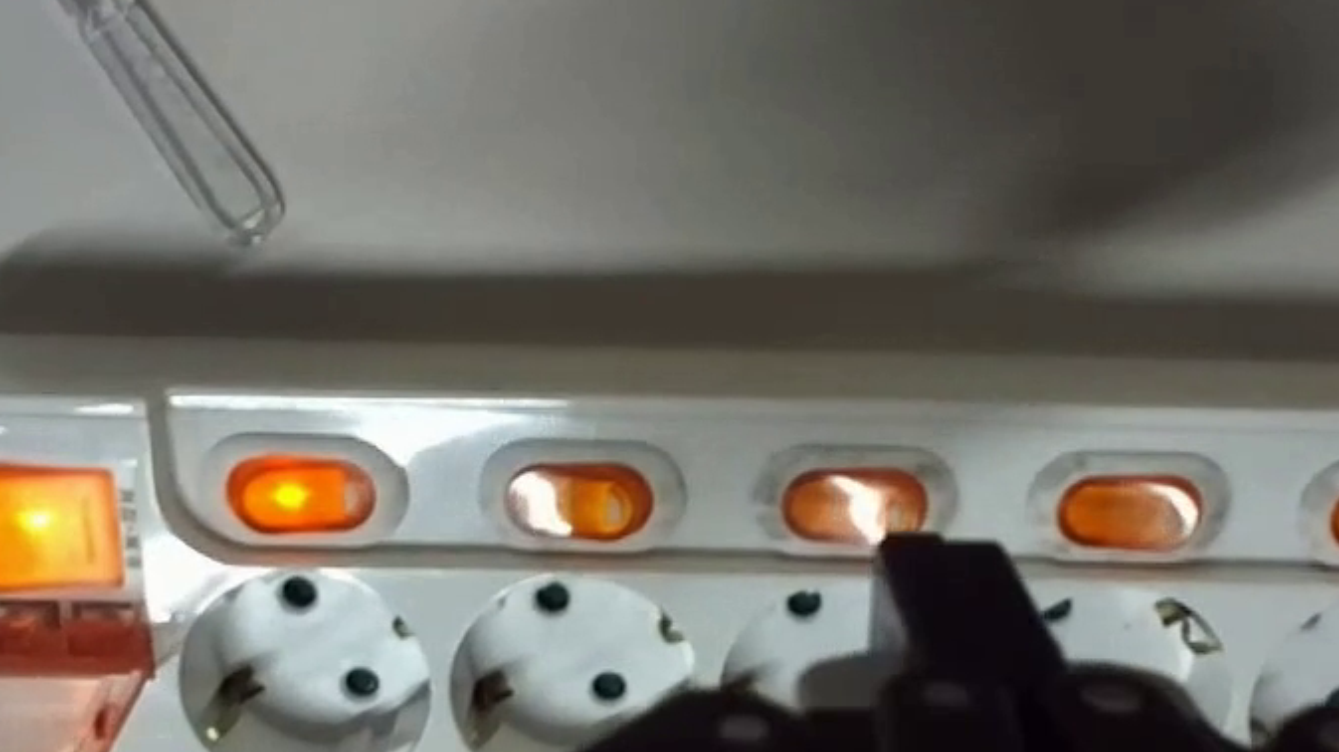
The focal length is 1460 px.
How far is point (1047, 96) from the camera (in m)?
0.23
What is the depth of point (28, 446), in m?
0.21
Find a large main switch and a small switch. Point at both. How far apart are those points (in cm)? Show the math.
Large main switch: pixel (46, 530), depth ≈ 22.0 cm
Small switch: pixel (303, 494), depth ≈ 21.9 cm
Difference across the image ≈ 3.9 cm
Depth difference = 22.0 - 21.9 = 0.1 cm
Straight-line distance = sqrt(difference across the image^2 + depth difference^2) = sqrt(3.9^2 + 0.1^2) = 3.9 cm
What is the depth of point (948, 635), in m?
0.14
